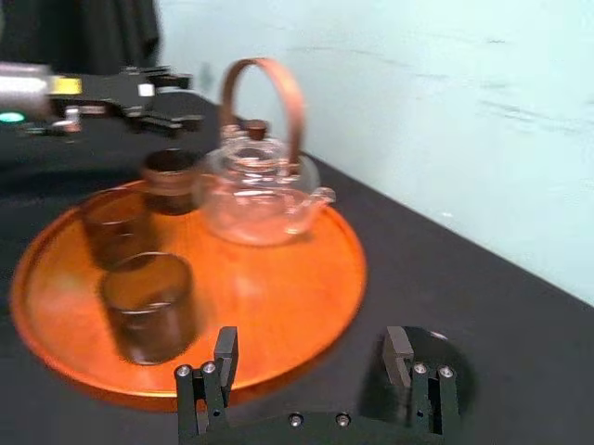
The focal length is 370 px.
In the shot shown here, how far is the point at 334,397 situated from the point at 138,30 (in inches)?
39.25

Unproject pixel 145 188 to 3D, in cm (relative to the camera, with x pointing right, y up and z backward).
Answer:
(-18.1, 4.7, -42.8)

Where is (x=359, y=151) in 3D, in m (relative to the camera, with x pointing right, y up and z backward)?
(0.093, 0.118, -0.564)

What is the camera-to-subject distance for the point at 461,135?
434mm

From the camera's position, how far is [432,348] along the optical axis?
0.26m

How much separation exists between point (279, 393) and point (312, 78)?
0.48 meters

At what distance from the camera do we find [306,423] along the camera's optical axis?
12.0 cm

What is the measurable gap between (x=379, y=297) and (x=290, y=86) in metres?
0.22

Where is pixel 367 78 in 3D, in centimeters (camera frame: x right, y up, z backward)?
(9.5, 21.0, -51.0)

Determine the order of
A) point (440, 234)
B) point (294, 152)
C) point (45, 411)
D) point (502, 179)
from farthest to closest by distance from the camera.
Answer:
point (440, 234) > point (502, 179) > point (294, 152) > point (45, 411)

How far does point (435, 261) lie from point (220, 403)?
33.5cm

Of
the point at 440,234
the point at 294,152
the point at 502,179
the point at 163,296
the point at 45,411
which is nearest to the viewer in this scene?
the point at 45,411

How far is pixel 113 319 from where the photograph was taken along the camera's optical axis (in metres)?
0.25

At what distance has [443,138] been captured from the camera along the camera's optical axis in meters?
0.45

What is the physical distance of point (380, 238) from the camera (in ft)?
1.47

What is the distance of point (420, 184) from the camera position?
49.9 cm

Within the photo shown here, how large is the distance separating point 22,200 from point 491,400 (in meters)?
0.55

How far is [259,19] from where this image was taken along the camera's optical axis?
639mm

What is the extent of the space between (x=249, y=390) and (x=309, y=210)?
18.2cm

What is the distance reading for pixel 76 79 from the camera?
0.39m

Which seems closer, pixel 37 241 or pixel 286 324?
pixel 286 324

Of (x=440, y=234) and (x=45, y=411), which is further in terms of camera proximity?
(x=440, y=234)

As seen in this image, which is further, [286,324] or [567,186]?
[567,186]
